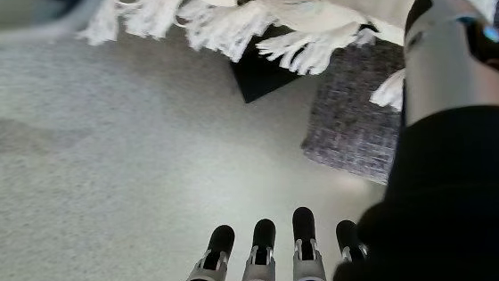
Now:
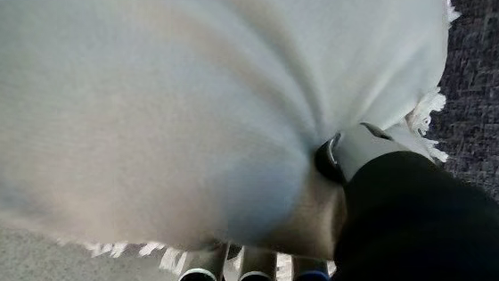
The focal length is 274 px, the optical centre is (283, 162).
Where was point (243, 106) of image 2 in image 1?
out of view
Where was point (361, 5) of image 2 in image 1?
out of view
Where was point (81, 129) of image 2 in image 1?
out of view
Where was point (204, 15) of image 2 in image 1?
out of view
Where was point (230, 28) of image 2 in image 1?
out of view
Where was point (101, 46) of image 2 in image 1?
out of view
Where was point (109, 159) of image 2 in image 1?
out of view
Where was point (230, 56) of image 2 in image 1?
out of view
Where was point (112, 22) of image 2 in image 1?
out of view
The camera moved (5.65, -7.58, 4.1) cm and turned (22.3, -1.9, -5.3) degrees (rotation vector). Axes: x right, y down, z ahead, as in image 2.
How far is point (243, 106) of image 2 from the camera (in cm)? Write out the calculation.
Same point in image 1: out of view, so can't triangulate
Estimated depth ≈ 8.1 cm
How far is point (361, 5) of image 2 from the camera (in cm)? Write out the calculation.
Same point in image 1: out of view, so can't triangulate
Estimated depth ≈ 8.9 cm
